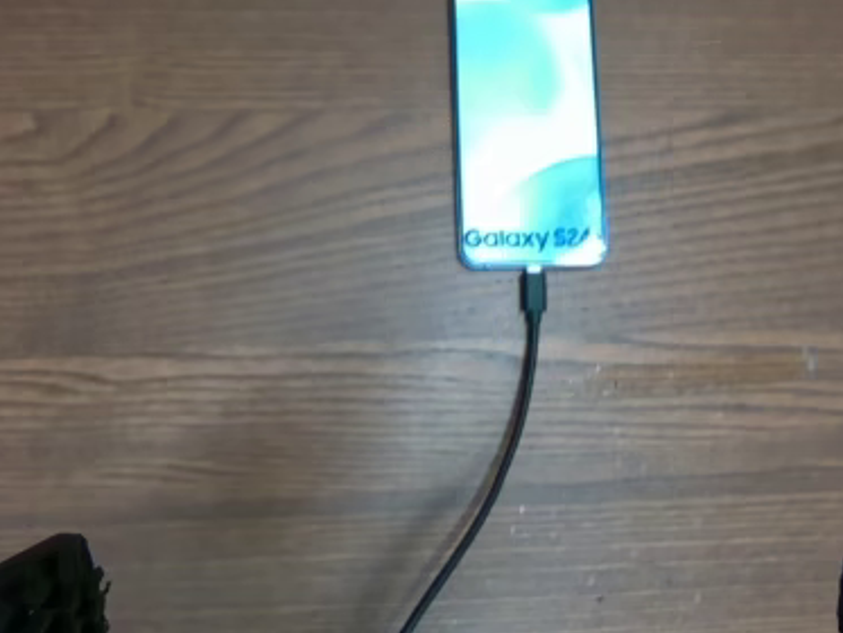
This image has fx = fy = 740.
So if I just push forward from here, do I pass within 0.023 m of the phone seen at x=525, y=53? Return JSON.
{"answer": false}

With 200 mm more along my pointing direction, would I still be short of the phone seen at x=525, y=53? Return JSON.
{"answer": true}

